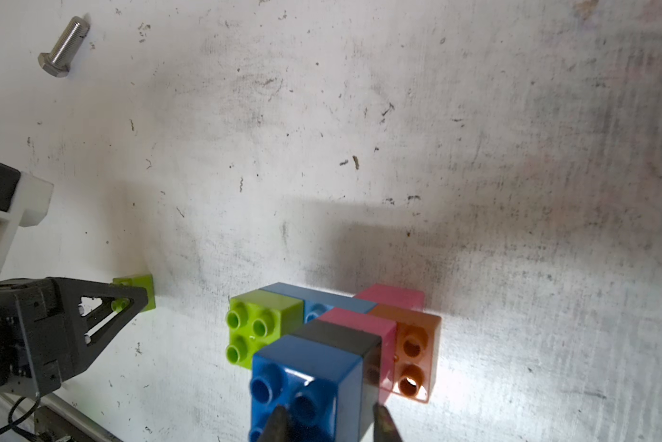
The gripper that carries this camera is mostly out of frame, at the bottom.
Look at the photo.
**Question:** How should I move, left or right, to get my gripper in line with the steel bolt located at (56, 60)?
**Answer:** left

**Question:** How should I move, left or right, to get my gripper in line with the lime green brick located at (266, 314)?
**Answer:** left

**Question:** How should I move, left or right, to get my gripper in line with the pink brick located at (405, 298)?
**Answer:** right

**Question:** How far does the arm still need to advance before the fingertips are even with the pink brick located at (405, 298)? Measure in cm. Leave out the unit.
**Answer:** 8.8

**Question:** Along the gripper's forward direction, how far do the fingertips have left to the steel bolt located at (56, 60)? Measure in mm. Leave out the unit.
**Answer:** 315

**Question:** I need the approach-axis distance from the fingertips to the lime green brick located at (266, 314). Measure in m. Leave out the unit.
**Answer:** 0.069

